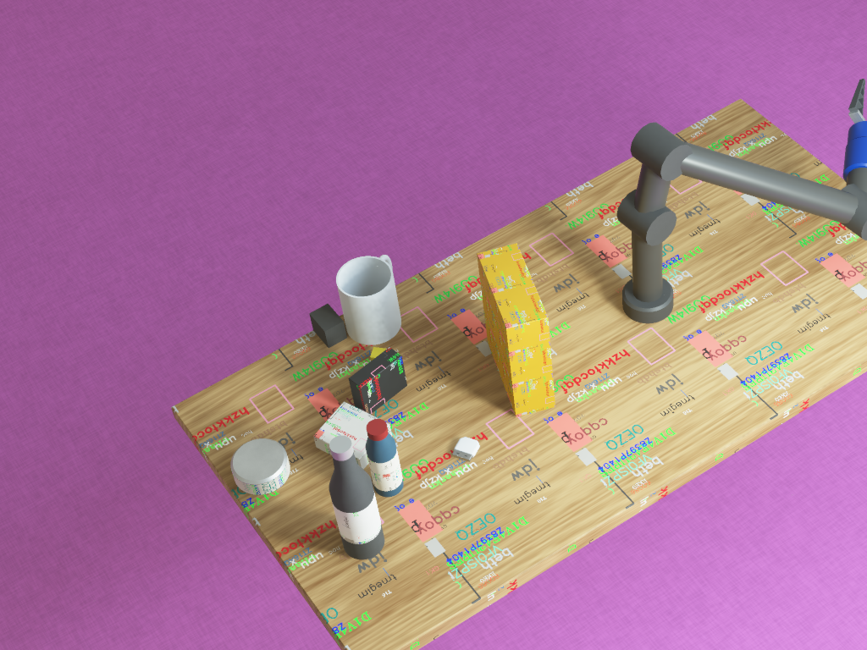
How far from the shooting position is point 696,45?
4.321 metres

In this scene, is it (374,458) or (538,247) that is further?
(538,247)

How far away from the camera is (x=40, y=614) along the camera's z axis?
11.075 ft

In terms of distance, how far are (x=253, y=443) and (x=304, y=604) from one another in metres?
0.888

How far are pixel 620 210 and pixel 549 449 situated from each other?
371mm

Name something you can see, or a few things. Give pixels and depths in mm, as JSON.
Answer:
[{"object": "box", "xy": [378, 381], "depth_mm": 2545}]

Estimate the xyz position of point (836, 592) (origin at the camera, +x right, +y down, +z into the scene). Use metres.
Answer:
(0.767, 0.509, 3.218)

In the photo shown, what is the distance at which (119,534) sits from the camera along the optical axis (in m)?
3.486

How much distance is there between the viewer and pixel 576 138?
413.7 cm

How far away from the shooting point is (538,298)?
7.955 ft

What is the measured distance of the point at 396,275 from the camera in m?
3.893

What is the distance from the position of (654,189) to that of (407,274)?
4.874 feet

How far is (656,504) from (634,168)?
82.2 centimetres

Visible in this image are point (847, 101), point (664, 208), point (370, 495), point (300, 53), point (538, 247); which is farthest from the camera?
point (300, 53)

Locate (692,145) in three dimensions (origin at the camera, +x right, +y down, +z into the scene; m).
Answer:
(0.374, -0.259, 2.442)

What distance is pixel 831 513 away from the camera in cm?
333.7

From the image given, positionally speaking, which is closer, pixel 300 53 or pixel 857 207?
pixel 857 207

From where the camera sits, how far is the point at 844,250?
2700mm
